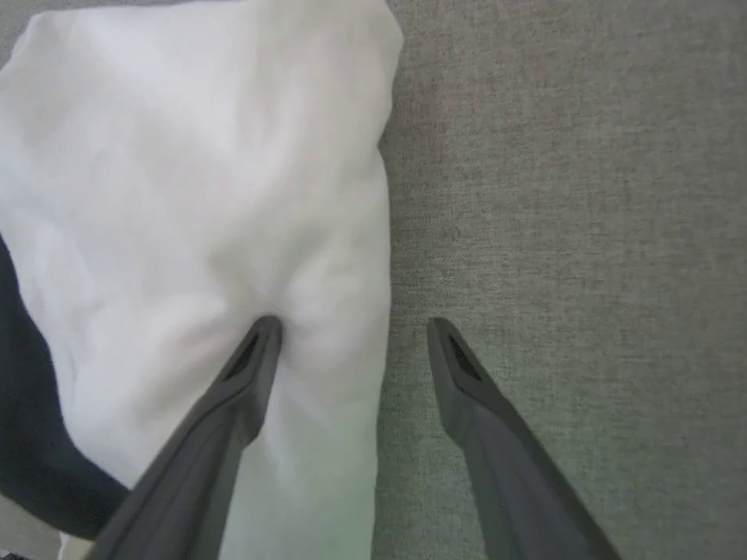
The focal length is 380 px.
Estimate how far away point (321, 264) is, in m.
0.106
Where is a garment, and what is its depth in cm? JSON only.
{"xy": [188, 115], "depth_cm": 11.1}
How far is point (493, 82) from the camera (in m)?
0.137
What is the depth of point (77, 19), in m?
0.128
